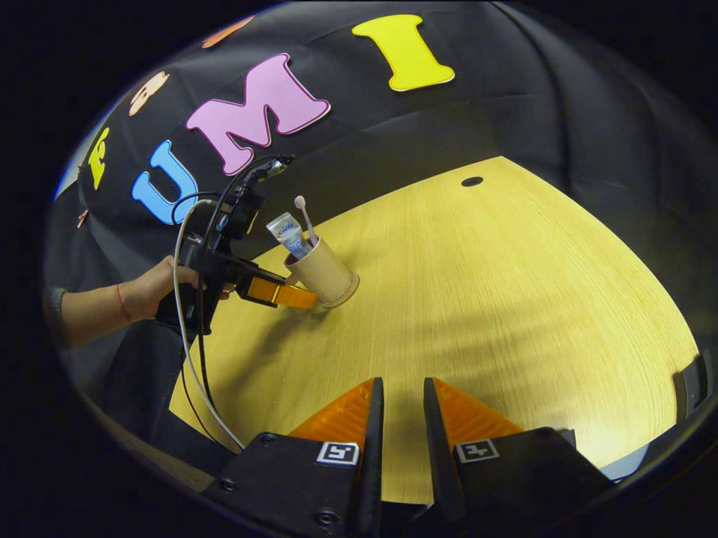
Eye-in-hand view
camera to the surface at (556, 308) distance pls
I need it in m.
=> Around 0.181 m.
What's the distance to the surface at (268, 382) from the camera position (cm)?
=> It's about 33.6 cm away.
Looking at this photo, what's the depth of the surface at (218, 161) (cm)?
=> Around 55.0 cm.
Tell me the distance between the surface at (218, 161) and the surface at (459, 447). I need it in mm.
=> They're about 800 mm apart.
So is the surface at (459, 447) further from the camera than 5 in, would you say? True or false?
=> False
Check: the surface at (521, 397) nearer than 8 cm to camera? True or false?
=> False
